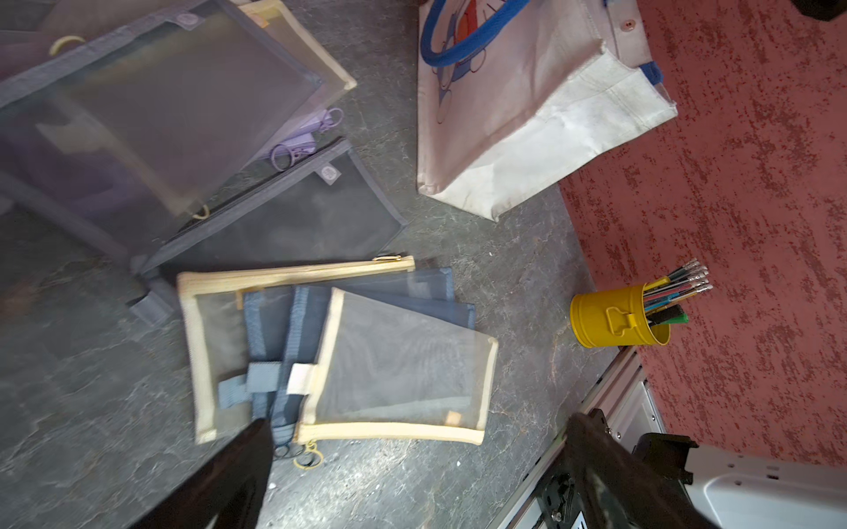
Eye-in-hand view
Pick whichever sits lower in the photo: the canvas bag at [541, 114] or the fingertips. The fingertips.
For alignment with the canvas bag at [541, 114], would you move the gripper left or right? Right.
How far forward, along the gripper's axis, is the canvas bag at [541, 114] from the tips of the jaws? Approximately 9.6 inches.
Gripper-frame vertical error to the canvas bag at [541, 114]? Up by 3.1 inches.
